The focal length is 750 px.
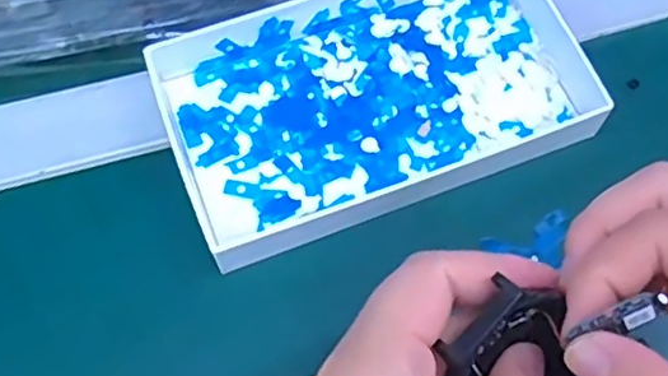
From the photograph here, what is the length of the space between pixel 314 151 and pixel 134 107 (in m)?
0.082

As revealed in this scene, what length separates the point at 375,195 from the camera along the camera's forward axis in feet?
1.028

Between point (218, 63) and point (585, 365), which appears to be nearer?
point (585, 365)

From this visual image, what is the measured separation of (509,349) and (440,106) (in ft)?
0.461

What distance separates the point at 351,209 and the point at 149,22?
12.6 centimetres

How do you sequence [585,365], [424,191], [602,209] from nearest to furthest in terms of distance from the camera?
1. [585,365]
2. [602,209]
3. [424,191]

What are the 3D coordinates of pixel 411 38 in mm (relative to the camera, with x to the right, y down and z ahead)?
(36, -69, 342)

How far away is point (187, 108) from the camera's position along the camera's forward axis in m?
0.331

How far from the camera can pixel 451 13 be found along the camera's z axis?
348 millimetres

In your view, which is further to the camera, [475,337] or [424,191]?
[424,191]

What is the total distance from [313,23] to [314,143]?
0.058 metres

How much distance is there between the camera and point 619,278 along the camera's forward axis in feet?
0.640

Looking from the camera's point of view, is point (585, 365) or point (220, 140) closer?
point (585, 365)

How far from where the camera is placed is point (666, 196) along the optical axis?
0.209m

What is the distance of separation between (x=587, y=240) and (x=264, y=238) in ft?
0.448

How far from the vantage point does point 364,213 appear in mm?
312

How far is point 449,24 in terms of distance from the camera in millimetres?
344

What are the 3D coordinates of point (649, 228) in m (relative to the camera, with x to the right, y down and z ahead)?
(0.084, 0.011, 0.195)

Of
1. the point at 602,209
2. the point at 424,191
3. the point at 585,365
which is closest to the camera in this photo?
the point at 585,365

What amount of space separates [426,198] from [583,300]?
0.409 ft

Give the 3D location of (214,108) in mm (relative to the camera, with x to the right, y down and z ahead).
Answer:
(-52, -35, 331)

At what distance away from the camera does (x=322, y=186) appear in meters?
0.316

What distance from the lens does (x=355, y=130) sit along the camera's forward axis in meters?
0.324
